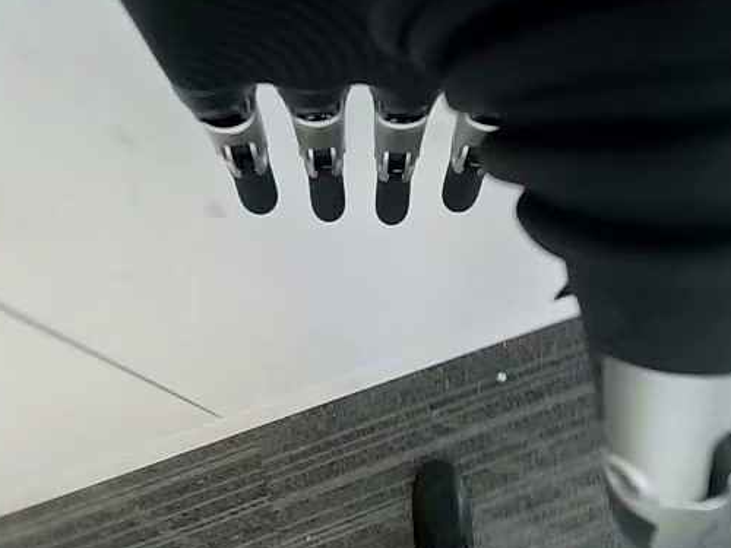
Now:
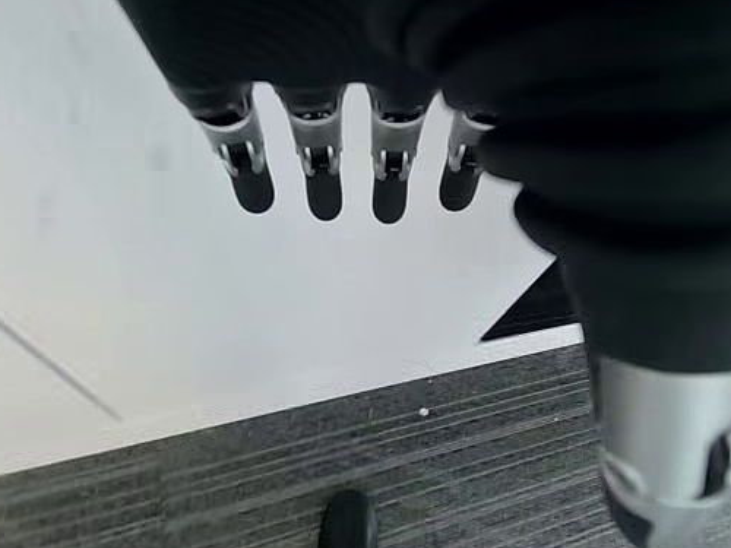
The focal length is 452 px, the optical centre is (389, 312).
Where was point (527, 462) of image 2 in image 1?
hidden
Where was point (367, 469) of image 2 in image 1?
[451, 439]
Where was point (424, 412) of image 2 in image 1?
[502, 378]
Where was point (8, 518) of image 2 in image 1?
[141, 508]
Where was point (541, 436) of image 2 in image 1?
hidden
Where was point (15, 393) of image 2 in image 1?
[125, 408]
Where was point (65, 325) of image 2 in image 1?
[152, 348]
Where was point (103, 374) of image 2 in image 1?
[194, 383]
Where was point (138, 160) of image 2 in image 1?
[181, 199]
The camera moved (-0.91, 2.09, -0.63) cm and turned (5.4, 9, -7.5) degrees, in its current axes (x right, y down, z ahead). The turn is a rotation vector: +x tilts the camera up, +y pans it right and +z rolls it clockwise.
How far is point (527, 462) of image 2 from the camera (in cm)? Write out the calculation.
Match in image 1: hidden, so can't triangulate
Depth ≈ 63.0 cm
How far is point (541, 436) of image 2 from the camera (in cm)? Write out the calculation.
Match in image 1: hidden, so can't triangulate
Depth ≈ 65.3 cm
